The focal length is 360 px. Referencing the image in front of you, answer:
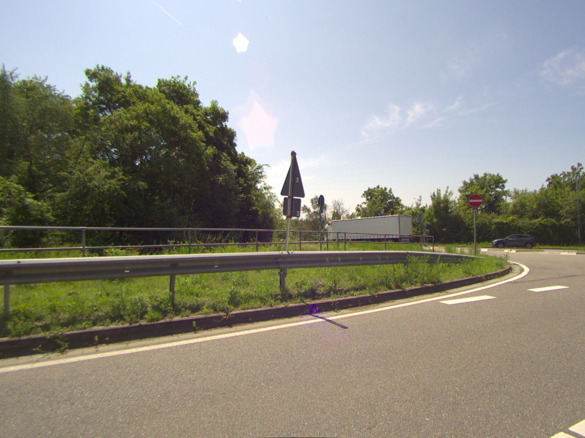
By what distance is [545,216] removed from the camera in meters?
41.6

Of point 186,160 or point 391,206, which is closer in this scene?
point 186,160

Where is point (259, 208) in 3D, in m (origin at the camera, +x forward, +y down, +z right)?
(27.19, -0.73, -2.50)

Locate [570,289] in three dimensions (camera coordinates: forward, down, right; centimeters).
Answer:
(803, 156, 633)

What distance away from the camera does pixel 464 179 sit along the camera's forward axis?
180 ft

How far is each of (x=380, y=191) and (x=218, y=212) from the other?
42.1m

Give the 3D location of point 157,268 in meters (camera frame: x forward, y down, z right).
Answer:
(5.46, 0.72, -2.02)

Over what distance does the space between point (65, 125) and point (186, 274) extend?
60.6 feet

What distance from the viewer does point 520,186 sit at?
50.0m

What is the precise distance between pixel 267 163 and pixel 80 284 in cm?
2436

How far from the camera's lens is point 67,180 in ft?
57.2

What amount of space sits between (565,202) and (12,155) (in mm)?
52388

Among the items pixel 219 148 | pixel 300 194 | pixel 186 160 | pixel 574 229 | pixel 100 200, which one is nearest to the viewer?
pixel 300 194

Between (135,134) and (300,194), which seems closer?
(300,194)

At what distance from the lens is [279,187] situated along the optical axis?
275 inches

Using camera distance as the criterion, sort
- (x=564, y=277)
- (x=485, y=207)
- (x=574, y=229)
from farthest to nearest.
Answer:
(x=485, y=207), (x=574, y=229), (x=564, y=277)

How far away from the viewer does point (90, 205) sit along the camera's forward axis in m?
19.0

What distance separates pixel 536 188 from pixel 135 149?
148 feet

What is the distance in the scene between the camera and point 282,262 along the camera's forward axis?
6.60 metres

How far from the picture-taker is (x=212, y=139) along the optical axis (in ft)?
91.1

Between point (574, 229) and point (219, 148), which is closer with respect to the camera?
point (219, 148)

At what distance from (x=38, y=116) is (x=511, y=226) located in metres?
47.0

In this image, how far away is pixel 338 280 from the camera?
7.55 meters
